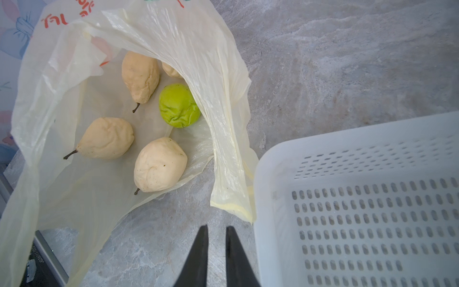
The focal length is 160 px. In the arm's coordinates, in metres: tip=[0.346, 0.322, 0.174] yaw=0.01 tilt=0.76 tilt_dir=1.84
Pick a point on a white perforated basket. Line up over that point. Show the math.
White perforated basket: at (357, 191)
Where the gripper would land: (245, 208)
Error right in the picture ≈ 0.151 m
Error up in the picture ≈ 0.024 m
Picture right, in the arm's axes = (cos(yaw), sin(yaw)) = (cos(0.01), sin(0.01)) = (1.000, 0.010)
Picture up, in the arm's axes = (-sin(yaw), cos(yaw)) = (-0.010, 1.000)
Move = error right × picture right + error up × picture up = 0.151 × (1.000, 0.010) + 0.024 × (-0.010, 1.000) = (0.151, 0.026) m
Target = tip + move = (0.346, 0.322) + (0.151, 0.026) = (0.497, 0.348) m
Distance to move = √(0.151² + 0.026²) = 0.153 m
Lined up before the move (within 0.02 m)? 0.153 ≥ 0.02, so no
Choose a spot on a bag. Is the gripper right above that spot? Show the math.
Bag: at (168, 23)
Where the gripper would land: (245, 208)
Error right in the picture ≈ -0.051 m
Error up in the picture ≈ 0.163 m
Picture right, in the arm's axes = (cos(yaw), sin(yaw)) = (cos(0.01), sin(0.01)) = (1.000, 0.010)
Picture up, in the arm's axes = (-sin(yaw), cos(yaw)) = (-0.010, 1.000)
Move = error right × picture right + error up × picture up = -0.051 × (1.000, 0.010) + 0.163 × (-0.010, 1.000) = (-0.053, 0.162) m
Target = tip + move = (0.346, 0.322) + (-0.053, 0.162) = (0.293, 0.484) m
Distance to move = √((-0.053)² + 0.162²) = 0.170 m
Lined up (within 0.02 m)? 0.170 ≥ 0.02, so no
